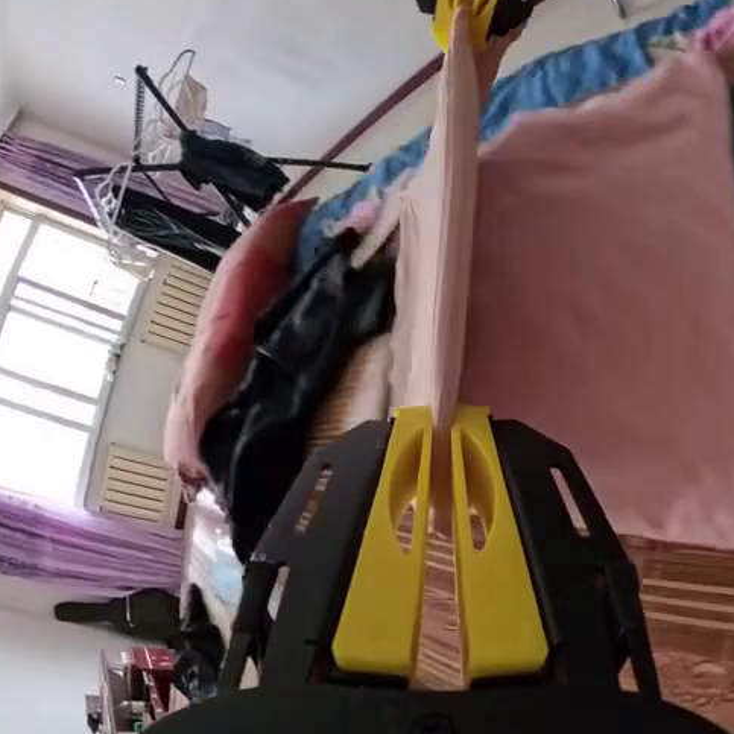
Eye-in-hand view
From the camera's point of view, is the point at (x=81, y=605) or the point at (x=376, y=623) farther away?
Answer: The point at (x=81, y=605) is the more distant one.
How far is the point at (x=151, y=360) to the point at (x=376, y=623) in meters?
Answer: Around 4.23 m.
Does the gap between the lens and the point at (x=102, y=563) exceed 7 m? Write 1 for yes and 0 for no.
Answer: 0
